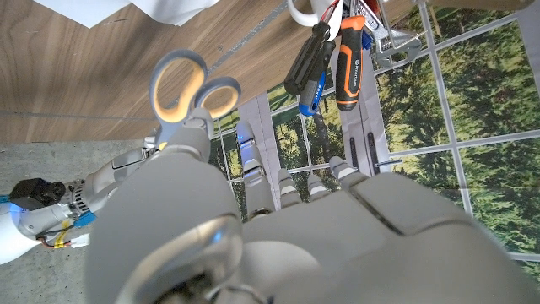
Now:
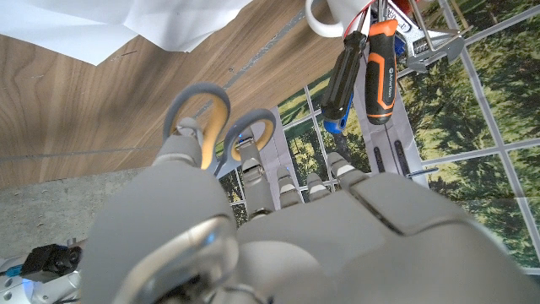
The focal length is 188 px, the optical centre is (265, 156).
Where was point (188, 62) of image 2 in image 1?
[178, 36]
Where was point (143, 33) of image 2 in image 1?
[136, 2]
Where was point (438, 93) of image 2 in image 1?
[409, 92]
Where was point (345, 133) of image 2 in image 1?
[326, 123]
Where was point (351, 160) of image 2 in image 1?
[329, 148]
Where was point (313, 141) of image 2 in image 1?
[297, 128]
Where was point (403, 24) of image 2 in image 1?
[372, 21]
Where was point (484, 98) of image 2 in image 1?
[446, 99]
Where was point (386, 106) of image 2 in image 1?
[351, 94]
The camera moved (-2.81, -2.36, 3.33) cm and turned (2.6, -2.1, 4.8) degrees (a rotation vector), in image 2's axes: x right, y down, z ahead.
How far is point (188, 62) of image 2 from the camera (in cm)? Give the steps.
Match in image 1: (178, 36)
Lens distortion: small, but non-square pixels can throw off triangulation
Depth ≈ 31.6 cm
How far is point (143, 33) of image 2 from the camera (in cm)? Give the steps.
Match in image 1: (136, 2)
Lens distortion: small, but non-square pixels can throw off triangulation
Depth ≈ 22.4 cm
